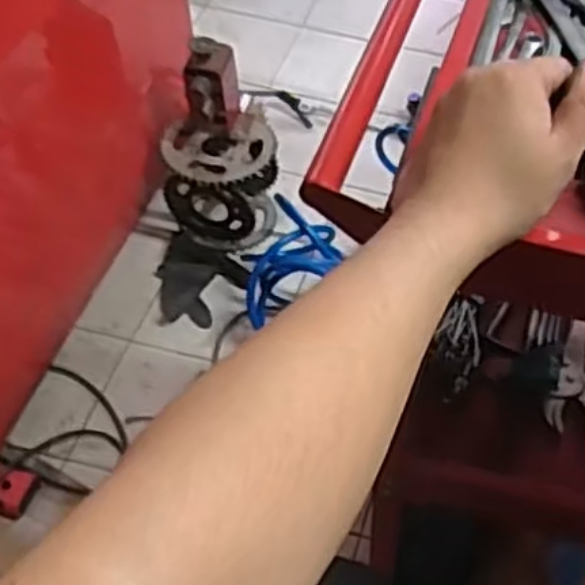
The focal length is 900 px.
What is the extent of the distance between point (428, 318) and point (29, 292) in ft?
3.383

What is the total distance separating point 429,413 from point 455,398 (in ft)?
0.091

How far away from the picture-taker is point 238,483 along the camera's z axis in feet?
0.922

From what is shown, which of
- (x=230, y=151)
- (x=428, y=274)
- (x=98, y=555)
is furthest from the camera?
(x=230, y=151)

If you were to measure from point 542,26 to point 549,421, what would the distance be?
0.347 m

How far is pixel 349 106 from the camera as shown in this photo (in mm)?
562

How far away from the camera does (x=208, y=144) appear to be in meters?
1.450

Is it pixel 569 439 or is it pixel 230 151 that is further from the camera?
pixel 230 151

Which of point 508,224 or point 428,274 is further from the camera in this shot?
point 508,224

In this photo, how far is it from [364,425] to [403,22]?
15.04 inches

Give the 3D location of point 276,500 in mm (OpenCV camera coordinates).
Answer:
(-5, 67, 287)

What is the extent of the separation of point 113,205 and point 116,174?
5.2cm

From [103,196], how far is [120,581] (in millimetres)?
1154

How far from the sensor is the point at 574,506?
76.0 cm

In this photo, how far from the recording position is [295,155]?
1.653m

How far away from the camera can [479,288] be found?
0.898 m

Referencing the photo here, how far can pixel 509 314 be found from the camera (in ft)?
2.896

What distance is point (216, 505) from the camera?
274 mm

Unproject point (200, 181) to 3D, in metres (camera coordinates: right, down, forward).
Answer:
(-0.134, -0.167, 1.410)

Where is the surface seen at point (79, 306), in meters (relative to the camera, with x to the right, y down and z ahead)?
(-0.304, 0.023, 1.373)

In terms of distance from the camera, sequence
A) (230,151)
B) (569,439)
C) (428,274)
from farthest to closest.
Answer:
(230,151)
(569,439)
(428,274)

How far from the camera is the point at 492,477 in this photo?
2.566 ft
